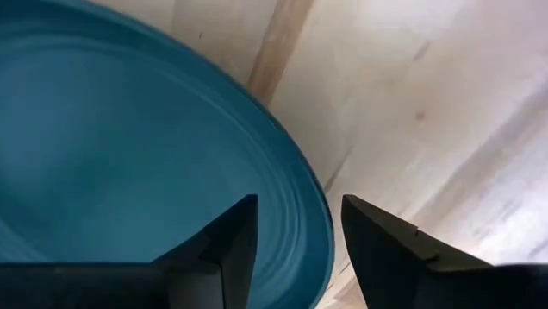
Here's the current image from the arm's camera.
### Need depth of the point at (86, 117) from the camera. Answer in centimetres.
12.1 centimetres

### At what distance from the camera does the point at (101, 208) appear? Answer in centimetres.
14.7 centimetres

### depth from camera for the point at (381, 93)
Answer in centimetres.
10.8 centimetres

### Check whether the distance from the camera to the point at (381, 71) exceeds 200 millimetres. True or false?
false

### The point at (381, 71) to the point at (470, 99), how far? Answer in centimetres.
3.7 centimetres

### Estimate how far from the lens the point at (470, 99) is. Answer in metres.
0.106 metres

